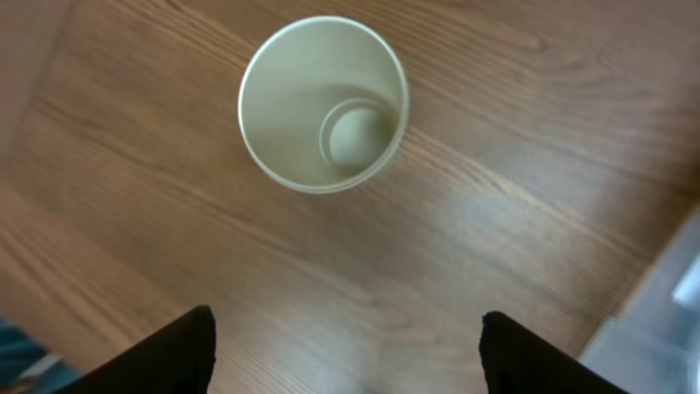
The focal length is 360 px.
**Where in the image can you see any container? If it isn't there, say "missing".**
(667, 317)

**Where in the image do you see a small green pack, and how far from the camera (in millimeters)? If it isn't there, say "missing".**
missing

